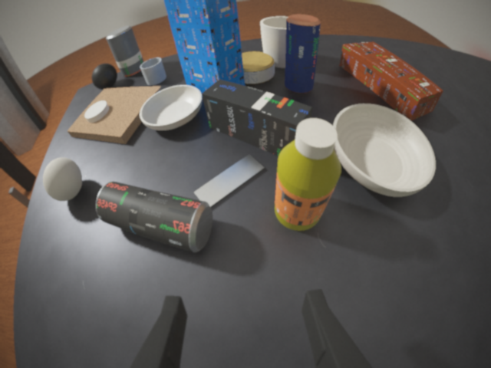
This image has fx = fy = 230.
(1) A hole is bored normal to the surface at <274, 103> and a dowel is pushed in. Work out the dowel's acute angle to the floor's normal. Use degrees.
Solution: 0 degrees
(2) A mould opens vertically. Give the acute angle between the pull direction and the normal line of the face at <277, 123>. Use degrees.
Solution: 90 degrees
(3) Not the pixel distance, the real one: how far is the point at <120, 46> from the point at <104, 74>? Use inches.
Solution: 3 inches
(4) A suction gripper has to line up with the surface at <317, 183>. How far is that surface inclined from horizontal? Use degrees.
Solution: 59 degrees
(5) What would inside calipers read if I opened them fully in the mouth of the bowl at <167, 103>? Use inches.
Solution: 4 inches
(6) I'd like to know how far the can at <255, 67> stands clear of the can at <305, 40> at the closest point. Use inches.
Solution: 1 inch
